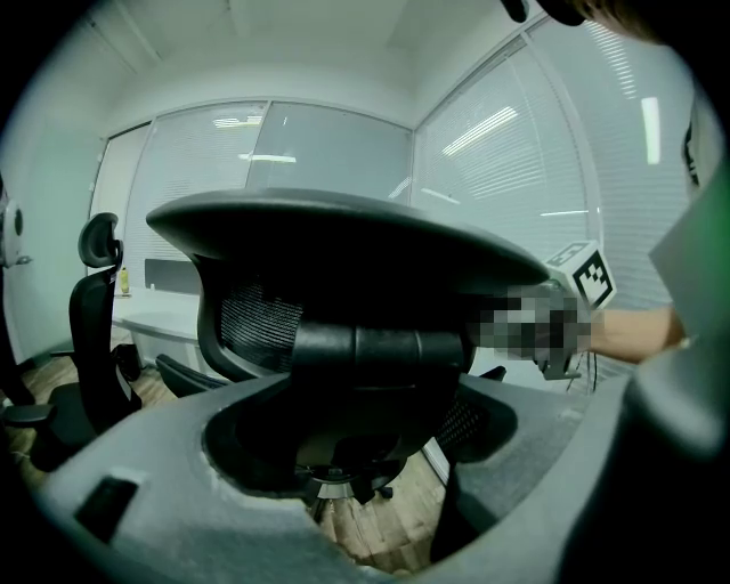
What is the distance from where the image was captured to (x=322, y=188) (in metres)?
1.140

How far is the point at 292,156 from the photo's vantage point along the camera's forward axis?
103.3 centimetres

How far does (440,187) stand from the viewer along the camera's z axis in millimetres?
947

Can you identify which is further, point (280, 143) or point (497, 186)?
point (280, 143)

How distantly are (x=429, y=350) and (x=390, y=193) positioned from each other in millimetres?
1468

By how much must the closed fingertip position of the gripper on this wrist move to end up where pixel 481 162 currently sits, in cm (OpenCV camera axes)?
(57.0, -68.7, 53.2)

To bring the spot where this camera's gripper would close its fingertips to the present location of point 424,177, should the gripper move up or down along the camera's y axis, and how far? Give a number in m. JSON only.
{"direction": "up", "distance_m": 0.886}

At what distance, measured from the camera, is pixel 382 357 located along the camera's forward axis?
0.232ft

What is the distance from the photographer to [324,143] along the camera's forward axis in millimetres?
1073

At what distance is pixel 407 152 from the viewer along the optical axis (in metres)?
1.256

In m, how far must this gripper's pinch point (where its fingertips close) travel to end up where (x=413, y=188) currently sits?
1.484

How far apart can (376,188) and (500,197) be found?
92.2 cm

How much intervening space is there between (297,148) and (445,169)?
1067 mm

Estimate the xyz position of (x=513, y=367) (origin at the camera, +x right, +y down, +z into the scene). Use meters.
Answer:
(0.561, 0.296, 0.498)

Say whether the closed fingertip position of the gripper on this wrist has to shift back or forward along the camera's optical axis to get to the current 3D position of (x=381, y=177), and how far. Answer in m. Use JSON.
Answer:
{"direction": "forward", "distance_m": 1.131}

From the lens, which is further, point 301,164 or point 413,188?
point 413,188

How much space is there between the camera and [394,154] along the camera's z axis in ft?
4.040

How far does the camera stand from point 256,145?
931 mm

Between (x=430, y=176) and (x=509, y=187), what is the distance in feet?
2.124

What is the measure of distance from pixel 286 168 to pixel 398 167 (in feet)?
2.933

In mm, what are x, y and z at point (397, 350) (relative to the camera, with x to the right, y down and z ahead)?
(14, 27, 72)

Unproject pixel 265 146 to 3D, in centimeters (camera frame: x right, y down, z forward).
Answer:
(-74.8, -107.2, 95.6)

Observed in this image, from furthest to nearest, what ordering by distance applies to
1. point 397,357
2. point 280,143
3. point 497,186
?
point 280,143, point 497,186, point 397,357

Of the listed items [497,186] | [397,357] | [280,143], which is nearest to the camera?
[397,357]

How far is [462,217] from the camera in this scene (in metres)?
0.794

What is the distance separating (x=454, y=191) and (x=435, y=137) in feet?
1.846
